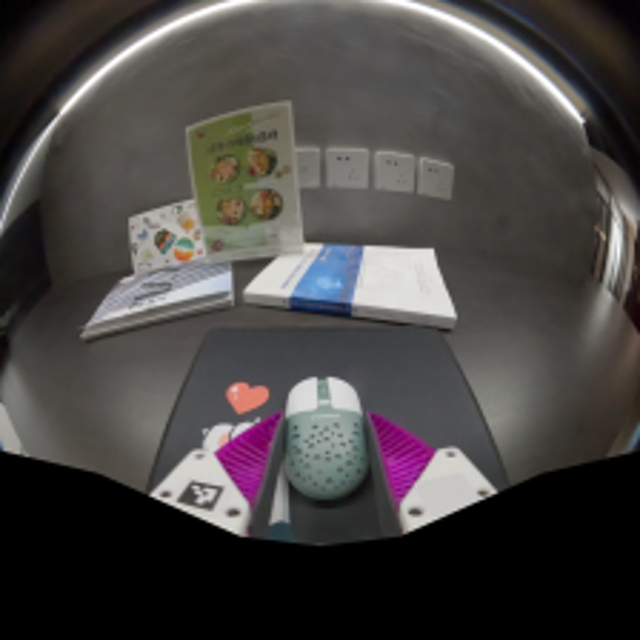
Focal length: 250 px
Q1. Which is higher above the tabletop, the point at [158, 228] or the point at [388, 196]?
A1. The point at [388, 196]

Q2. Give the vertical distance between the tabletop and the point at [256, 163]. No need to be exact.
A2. About 20cm

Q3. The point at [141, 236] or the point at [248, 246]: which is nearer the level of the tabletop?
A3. The point at [248, 246]

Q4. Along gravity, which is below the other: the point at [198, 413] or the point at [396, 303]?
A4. The point at [198, 413]

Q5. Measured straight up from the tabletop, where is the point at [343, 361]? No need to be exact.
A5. About 0cm

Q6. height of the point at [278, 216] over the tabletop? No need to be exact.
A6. About 9cm

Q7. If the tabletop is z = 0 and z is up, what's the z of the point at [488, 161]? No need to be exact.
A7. About 27cm

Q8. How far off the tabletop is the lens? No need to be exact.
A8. About 18cm

